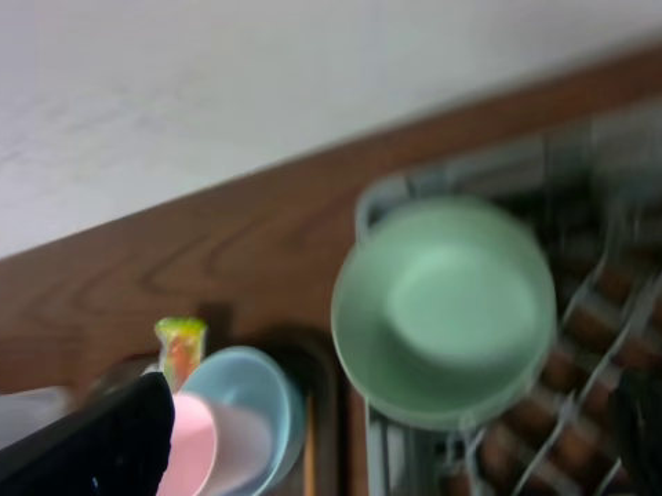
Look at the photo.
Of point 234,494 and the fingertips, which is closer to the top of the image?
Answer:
The fingertips.
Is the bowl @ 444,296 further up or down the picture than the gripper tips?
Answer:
Up.
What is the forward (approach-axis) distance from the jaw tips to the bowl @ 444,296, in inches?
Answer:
Approximately 6.7in.
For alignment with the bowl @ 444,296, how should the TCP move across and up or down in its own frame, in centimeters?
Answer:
3.7cm right, 7.4cm down.
